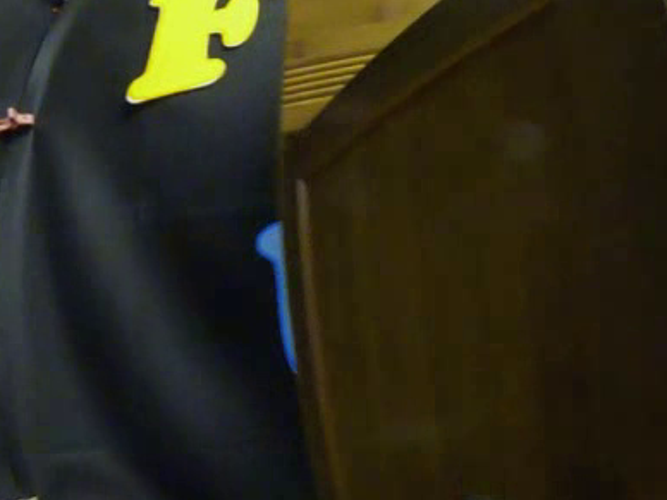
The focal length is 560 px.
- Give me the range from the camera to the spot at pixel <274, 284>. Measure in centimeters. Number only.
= 82.1
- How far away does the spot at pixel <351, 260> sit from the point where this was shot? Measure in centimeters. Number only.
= 29.3
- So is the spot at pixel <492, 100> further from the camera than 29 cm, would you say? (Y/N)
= N.
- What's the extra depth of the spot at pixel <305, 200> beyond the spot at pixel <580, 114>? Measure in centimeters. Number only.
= 23.1
